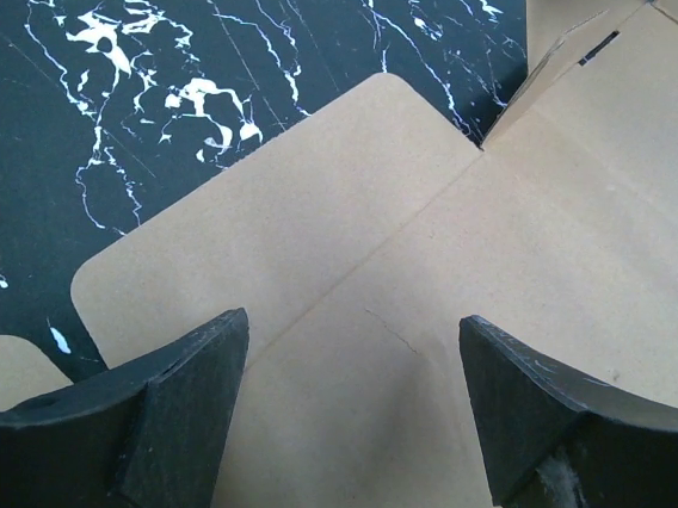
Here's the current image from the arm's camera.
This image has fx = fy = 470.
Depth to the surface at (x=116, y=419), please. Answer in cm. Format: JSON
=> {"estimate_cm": 7.3}
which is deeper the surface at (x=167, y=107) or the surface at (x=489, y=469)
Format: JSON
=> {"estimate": "surface at (x=167, y=107)"}
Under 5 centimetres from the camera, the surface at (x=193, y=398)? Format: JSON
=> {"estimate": false}
